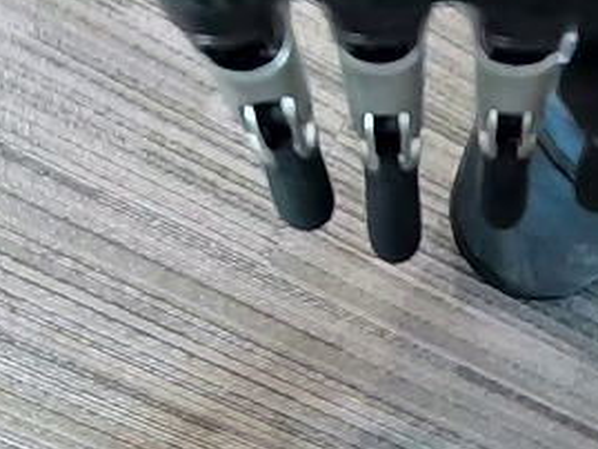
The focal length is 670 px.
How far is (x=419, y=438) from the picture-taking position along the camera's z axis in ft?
1.812

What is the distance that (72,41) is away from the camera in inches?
26.32

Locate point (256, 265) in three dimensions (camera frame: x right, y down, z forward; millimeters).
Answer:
(-34, 36, 603)

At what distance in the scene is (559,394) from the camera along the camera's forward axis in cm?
57.0

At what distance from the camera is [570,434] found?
556 mm

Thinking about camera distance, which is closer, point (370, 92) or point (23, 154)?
point (370, 92)

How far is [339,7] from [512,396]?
540mm

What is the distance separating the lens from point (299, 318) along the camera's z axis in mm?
587

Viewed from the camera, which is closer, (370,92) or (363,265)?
(370,92)

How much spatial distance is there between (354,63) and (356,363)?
454 millimetres

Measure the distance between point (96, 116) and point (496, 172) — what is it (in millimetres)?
520

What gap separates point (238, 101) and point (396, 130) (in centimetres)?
3.8

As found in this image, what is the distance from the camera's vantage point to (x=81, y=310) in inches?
23.03

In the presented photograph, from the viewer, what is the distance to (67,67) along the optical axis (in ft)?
2.165

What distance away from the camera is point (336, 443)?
21.63 inches

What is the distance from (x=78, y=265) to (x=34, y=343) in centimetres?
6.9

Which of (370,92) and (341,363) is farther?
(341,363)

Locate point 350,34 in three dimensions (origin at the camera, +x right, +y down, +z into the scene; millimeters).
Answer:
(9, -29, 113)

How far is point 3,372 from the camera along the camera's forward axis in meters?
0.566

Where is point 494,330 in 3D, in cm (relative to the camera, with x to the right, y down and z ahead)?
(17.5, 9.3, 59.0)

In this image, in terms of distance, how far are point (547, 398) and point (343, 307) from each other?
205mm
